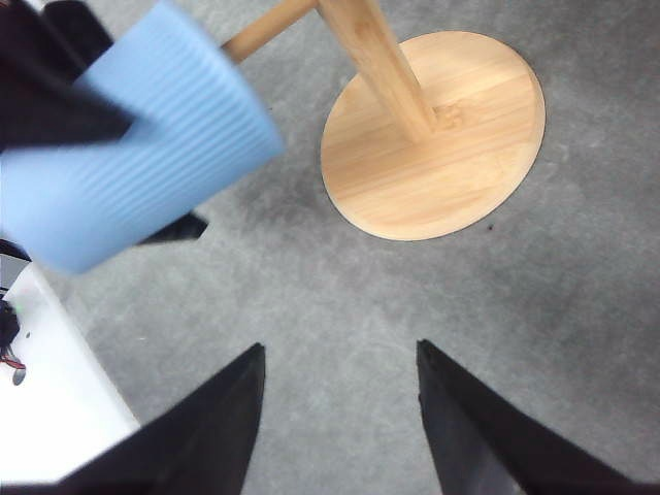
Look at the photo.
Q1. The peg at (267,29) is how far from the camera? Tell me briefly.
A1. Estimated at 18.7 centimeters.

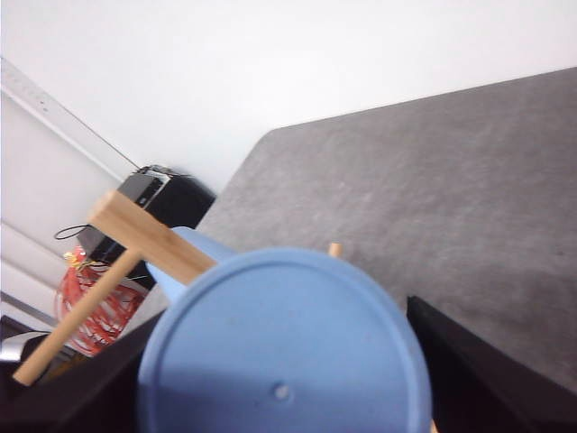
Q2. The black box at (152,194) is how far from the camera? Tell me briefly.
A2. Estimated at 169.1 centimeters.

